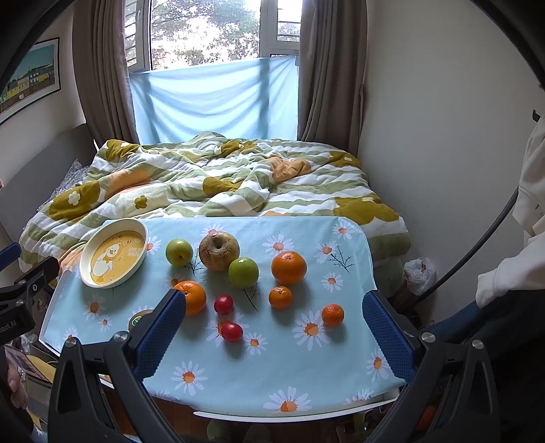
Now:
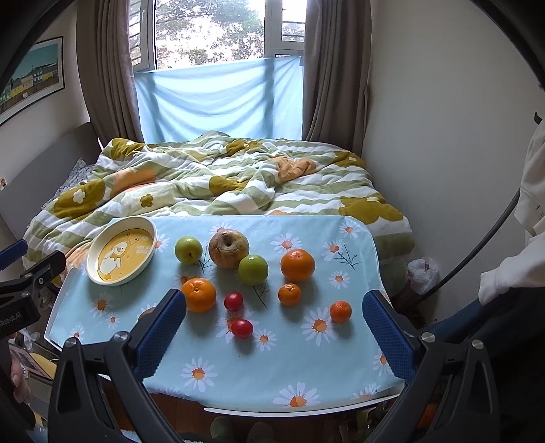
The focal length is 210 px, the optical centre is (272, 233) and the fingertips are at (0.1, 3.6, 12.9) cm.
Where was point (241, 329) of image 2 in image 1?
[231, 333]
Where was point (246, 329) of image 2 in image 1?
[235, 333]
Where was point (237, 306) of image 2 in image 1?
[227, 309]
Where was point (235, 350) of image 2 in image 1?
[225, 353]
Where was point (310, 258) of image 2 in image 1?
[301, 261]
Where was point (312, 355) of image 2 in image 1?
[304, 359]
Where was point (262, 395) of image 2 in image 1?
[252, 399]
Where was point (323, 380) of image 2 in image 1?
[315, 385]
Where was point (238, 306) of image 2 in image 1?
[229, 309]
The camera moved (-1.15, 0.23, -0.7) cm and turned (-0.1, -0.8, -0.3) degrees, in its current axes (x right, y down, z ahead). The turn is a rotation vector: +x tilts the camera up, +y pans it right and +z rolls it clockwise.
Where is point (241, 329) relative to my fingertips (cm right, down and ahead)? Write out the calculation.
Same point in image 1: (231, 333)
Lens distortion: small
Corrected for the turn = (231, 333) rotated by (0.1, 0.8, 0.3) degrees = (234, 332)
Disparity in x = 234 - 241 = -7 px, too small to triangulate
Depth ≈ 27.9 cm
Right of the camera ≈ -4.5 cm
Down from the camera ≈ 14.0 cm
From the fingertips = (right, down, depth) - fingertips = (-4.5, 14.0, 27.9) - (0.1, 3.6, 12.9) = (-4.6, 10.4, 15.0) cm
Between the fingers? no
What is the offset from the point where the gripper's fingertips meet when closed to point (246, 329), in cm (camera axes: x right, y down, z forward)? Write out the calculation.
Same point in image 1: (235, 333)
Lens distortion: small
Corrected for the turn = (235, 333) rotated by (0.1, 0.8, 0.3) degrees = (238, 332)
Disparity in x = 238 - 246 = -8 px, too small to triangulate
Depth ≈ 28.1 cm
Right of the camera ≈ -3.9 cm
Down from the camera ≈ 14.0 cm
From the fingertips = (right, down, depth) - fingertips = (-3.9, 14.0, 28.1) - (0.1, 3.6, 12.9) = (-4.0, 10.4, 15.2) cm
Between the fingers? no
